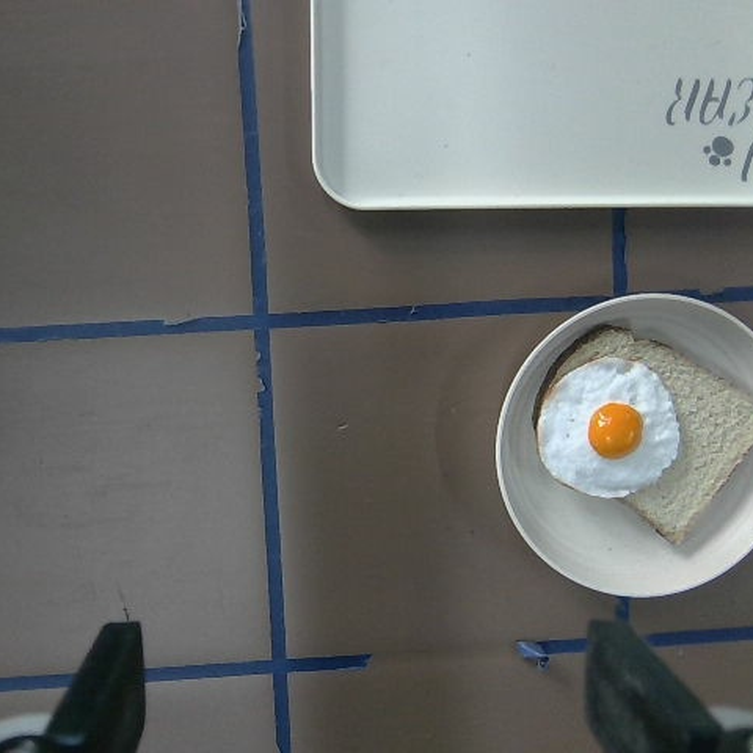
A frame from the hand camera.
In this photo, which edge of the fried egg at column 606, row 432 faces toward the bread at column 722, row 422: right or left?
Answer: right
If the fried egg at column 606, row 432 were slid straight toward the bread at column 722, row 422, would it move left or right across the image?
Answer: right
